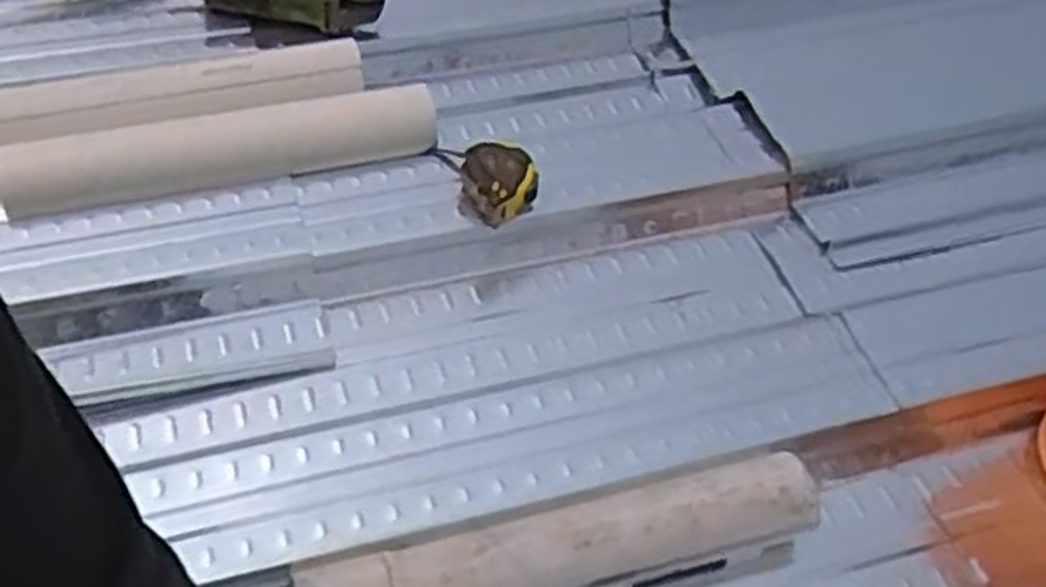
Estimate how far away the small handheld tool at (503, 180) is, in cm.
116.3
